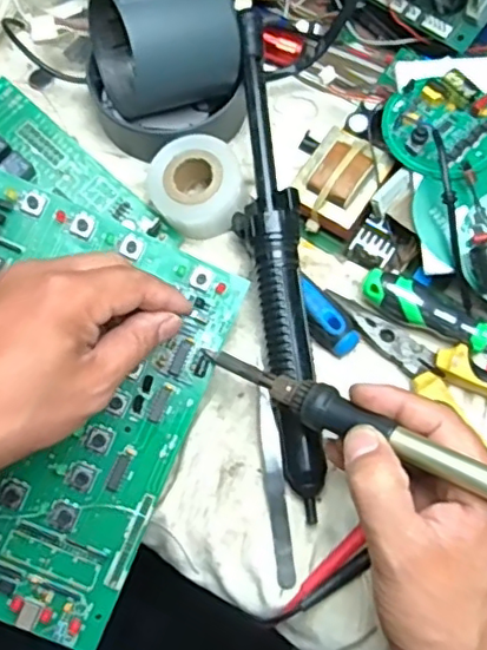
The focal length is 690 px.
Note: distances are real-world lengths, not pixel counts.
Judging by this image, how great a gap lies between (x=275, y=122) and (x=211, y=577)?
29.7 centimetres

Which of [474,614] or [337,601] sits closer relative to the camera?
[474,614]

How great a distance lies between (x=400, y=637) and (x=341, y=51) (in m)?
0.396

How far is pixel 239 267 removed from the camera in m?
0.445

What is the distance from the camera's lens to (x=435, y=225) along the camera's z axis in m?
0.402

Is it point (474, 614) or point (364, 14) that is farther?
point (364, 14)

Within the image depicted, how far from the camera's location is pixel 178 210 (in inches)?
16.95

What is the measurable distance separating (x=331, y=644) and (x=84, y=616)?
13.1 centimetres

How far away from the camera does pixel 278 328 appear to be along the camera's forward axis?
1.303ft

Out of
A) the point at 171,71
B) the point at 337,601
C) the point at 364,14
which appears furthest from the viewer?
the point at 364,14

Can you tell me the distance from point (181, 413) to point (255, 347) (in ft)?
0.217

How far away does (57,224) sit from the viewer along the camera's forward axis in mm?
387

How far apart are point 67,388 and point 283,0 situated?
0.344 metres

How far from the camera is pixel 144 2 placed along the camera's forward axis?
1.268 feet

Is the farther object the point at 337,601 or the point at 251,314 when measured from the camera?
the point at 251,314

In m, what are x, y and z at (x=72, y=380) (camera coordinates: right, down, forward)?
(-0.076, 0.024, 0.305)

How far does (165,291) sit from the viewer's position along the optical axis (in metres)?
0.347

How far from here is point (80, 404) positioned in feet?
1.029

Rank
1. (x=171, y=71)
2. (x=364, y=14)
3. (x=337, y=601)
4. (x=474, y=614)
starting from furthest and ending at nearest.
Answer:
(x=364, y=14), (x=171, y=71), (x=337, y=601), (x=474, y=614)

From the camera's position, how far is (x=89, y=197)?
43.9 centimetres

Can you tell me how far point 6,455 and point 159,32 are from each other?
0.823 feet

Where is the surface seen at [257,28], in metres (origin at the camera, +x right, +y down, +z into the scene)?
(0.009, -0.190, 0.432)

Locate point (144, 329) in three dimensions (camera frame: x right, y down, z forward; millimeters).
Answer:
(-49, 2, 343)
